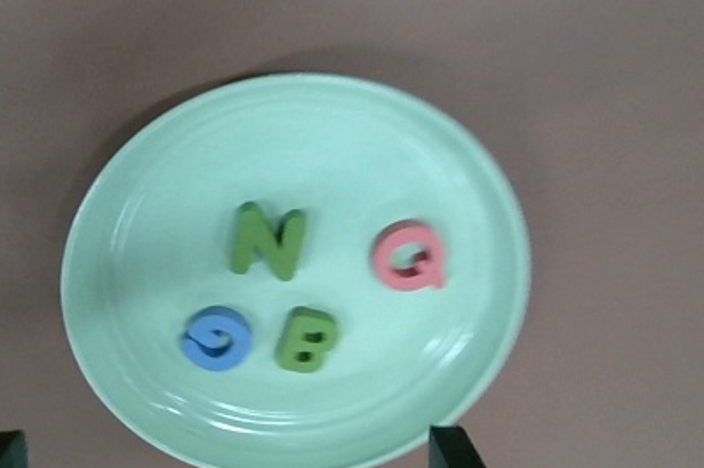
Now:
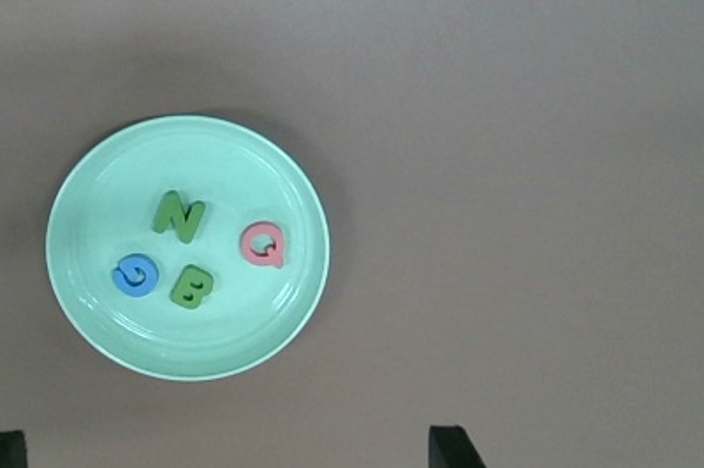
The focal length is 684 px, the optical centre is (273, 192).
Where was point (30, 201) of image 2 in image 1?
[29, 259]
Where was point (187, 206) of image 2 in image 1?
[277, 222]
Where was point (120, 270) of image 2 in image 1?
[191, 337]
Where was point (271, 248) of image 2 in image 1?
[422, 261]
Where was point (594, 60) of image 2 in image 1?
out of view
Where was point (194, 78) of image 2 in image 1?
[249, 8]
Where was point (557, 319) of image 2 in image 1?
out of view
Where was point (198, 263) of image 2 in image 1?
[309, 302]
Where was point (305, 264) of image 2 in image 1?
[481, 274]
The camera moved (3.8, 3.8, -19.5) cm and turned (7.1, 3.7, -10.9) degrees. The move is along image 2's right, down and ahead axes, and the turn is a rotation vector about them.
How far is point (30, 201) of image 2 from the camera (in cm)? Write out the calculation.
Match in image 1: (29, 259)
Lens distortion: small
Corrected for the turn = (29, 259) rotated by (-7.1, -3.7, 10.9) degrees = (-43, 294)
Disparity in y = 294 - 201 = 93 px
Pixels from centre = 294 - 192 = 102 px
Depth = (focal length * move down - pixels from centre * move ahead) / disparity = (684 * 3.8 - 102 * (-19.5)) / 93 = (2599.2 - (-1989)) / 93 = 4588.2 / 93 = 49.3 cm
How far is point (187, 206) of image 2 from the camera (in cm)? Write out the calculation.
Match in image 1: (277, 222)
Lens distortion: small
Corrected for the turn = (277, 222) rotated by (-7.1, -3.7, 10.9) degrees = (219, 303)
Disparity in y = 303 - 206 = 97 px
Pixels from centre = 303 - 192 = 111 px
Depth = (focal length * move down - pixels from centre * move ahead) / disparity = (684 * 3.8 - 111 * (-19.5)) / 97 = (2599.2 - (-2164.5)) / 97 = 4763.7 / 97 = 49.1 cm
